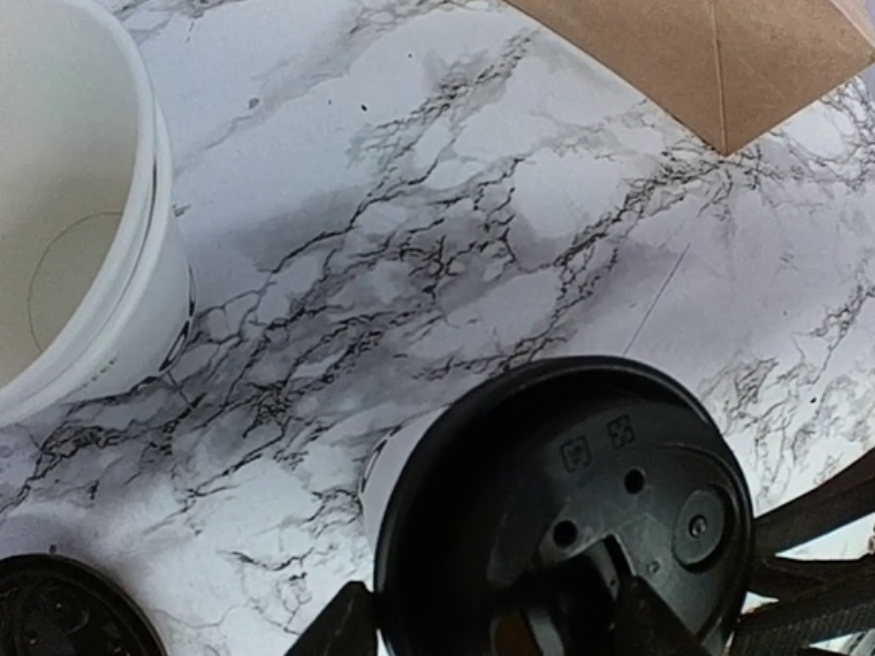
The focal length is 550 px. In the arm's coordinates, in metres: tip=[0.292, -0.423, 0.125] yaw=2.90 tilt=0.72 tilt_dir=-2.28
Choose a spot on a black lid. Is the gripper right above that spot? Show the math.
Black lid: at (574, 475)
Spot straight below the gripper: (495, 605)
Error right in the image ≈ 0.013 m
Error up in the image ≈ 0.026 m
Image right, in the arm's axes = (cos(yaw), sin(yaw)) = (cos(2.90), sin(2.90)) = (-0.971, 0.239)
Image up, in the arm's axes = (-sin(yaw), cos(yaw)) = (-0.239, -0.971)
Move = error right · image right + error up · image up = 0.013 · (-0.971, 0.239) + 0.026 · (-0.239, -0.971) = (-0.019, -0.022) m
Target = tip + move = (0.292, -0.423) + (-0.019, -0.022) = (0.273, -0.445) m
Distance to move = √((-0.019)² + (-0.022)²) = 0.029 m
Lined up (within 0.02 m)? 0.029 ≥ 0.02, so no
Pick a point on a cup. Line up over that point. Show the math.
Cup: at (76, 269)
Spot straight below the gripper: (495, 605)
Error right in the image ≈ -0.120 m
Error up in the image ≈ 0.085 m
Image right, in the arm's axes = (cos(yaw), sin(yaw)) = (cos(2.90), sin(2.90)) = (-0.971, 0.239)
Image up, in the arm's axes = (-sin(yaw), cos(yaw)) = (-0.239, -0.971)
Move = error right · image right + error up · image up = -0.120 · (-0.971, 0.239) + 0.085 · (-0.239, -0.971) = (0.096, -0.111) m
Target = tip + move = (0.292, -0.423) + (0.096, -0.111) = (0.388, -0.534) m
Distance to move = √(0.096² + (-0.111)²) = 0.147 m
Lined up already (within 0.02 m)? 0.147 ≥ 0.02, so no
